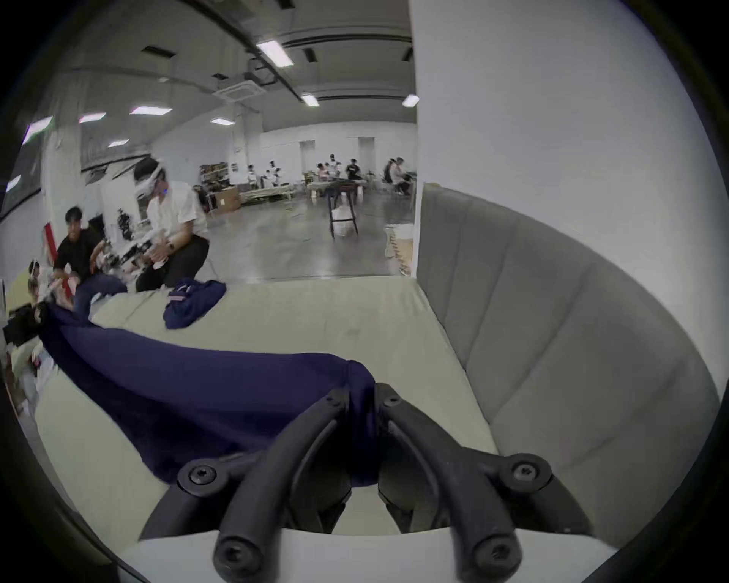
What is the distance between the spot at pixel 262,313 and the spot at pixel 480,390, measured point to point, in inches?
26.9 inches
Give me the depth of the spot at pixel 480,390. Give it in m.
0.396 meters
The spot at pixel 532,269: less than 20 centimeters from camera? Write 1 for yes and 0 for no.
0
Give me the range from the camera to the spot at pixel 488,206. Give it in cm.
36.4 centimeters
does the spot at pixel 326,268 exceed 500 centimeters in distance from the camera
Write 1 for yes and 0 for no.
0
